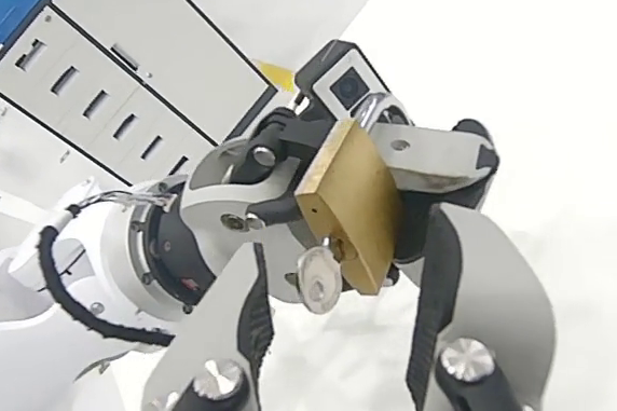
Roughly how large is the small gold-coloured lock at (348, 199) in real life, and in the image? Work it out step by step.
True size: about 4.4 cm
Opposite edges: (320, 147), (387, 271)
Size in the image = sqrt((387 - 320)^2 + (271 - 147)^2) = 141 px
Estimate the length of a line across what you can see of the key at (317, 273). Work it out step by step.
True size: about 1.9 cm
Opposite edges: (311, 248), (327, 312)
Size in the image = sqrt((327 - 311)^2 + (312 - 248)^2) = 66 px
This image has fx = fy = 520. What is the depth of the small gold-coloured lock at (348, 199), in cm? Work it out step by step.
Depth = focal length * true size / size in the image = 520 * 4.4 / 141 = 16.2 cm
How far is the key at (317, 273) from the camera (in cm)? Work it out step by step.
Depth = focal length * true size / size in the image = 520 * 1.9 / 66 = 15.0 cm
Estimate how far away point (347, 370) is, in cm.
34.5
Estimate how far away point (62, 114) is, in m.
2.075
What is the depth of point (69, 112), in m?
2.081
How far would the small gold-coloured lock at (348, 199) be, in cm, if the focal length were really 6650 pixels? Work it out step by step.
Depth = focal length * true size / size in the image = 6650 * 4.4 / 141 = 207.5 cm
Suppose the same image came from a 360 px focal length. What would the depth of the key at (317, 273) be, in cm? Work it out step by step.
Depth = focal length * true size / size in the image = 360 * 1.9 / 66 = 10.4 cm
